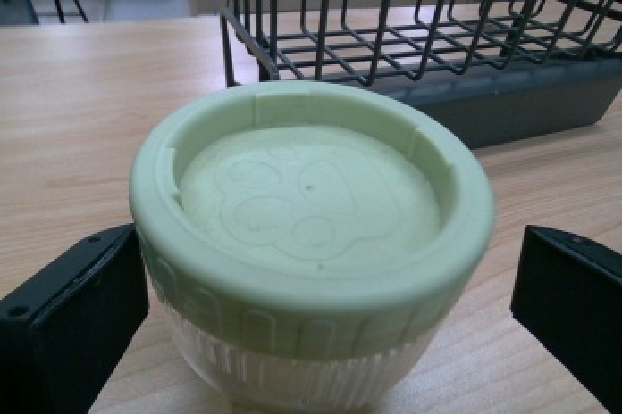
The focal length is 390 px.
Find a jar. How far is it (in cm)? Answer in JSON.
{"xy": [313, 197], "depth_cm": 9.3}
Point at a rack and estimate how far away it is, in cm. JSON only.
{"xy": [515, 75], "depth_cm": 20.8}
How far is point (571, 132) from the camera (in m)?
0.245
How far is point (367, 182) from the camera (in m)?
0.098
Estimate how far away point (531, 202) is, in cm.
19.4
